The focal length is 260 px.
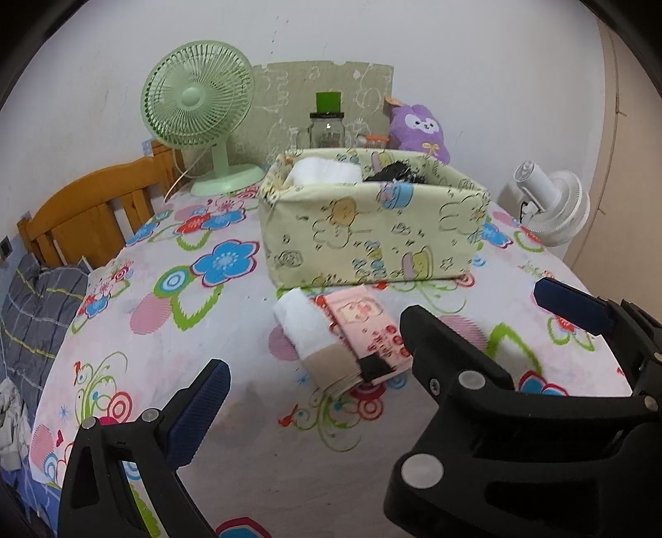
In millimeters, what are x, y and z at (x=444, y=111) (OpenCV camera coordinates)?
(309, -498, 534)

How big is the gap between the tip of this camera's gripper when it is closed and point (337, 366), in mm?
36

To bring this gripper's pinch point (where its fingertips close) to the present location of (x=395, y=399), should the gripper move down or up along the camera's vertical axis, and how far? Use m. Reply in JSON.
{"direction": "down", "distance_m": 0.038}

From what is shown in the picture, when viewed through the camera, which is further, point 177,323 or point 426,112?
point 426,112

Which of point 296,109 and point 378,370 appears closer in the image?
point 378,370

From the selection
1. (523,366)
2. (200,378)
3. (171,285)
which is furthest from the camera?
(171,285)

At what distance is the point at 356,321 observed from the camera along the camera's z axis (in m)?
0.193

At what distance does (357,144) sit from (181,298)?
528 millimetres

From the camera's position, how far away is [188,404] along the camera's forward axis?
0.242ft

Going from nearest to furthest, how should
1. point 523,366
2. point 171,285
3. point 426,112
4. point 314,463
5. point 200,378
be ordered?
1. point 200,378
2. point 314,463
3. point 523,366
4. point 171,285
5. point 426,112

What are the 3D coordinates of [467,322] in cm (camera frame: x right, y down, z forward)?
(11.9, 2.9, 20.3)

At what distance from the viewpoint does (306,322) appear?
185mm

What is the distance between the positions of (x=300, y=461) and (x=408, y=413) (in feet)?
0.245

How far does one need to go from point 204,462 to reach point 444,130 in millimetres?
824

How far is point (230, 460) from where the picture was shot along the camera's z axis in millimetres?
121

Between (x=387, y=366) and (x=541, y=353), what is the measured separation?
153 millimetres

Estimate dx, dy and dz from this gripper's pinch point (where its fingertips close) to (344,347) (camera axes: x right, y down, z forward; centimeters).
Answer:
(0.8, 0.6, 4.5)

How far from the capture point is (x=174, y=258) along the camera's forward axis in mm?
282

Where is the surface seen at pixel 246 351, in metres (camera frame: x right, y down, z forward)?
(-0.067, 0.048, 0.184)

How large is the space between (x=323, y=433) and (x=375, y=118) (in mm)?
679

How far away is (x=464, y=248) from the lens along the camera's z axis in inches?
8.41

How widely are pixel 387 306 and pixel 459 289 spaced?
83 mm

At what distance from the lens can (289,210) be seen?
174mm

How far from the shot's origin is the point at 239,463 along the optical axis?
0.393 feet

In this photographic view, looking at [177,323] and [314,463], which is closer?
[314,463]

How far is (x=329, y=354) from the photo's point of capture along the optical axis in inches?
6.64

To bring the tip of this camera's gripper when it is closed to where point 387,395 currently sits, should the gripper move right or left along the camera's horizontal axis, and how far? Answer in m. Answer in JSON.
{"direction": "right", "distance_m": 0.036}
